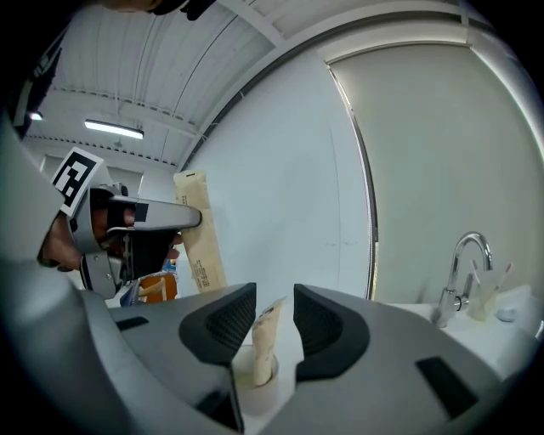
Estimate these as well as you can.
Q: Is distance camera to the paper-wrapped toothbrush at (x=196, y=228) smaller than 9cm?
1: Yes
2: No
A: 2
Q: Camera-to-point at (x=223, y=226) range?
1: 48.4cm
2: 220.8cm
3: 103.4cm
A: 3
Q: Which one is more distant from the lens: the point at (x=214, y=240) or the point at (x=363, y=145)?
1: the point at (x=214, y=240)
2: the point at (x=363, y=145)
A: 2
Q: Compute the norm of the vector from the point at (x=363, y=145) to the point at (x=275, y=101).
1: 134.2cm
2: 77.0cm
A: 2
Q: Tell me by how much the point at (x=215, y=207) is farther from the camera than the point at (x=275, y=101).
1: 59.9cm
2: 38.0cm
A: 2
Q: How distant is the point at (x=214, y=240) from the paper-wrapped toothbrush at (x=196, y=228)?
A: 2.7cm.
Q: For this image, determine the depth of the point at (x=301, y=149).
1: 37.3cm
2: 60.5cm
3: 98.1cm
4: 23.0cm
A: 2
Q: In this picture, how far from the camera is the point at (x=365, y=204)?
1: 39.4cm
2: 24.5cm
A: 1
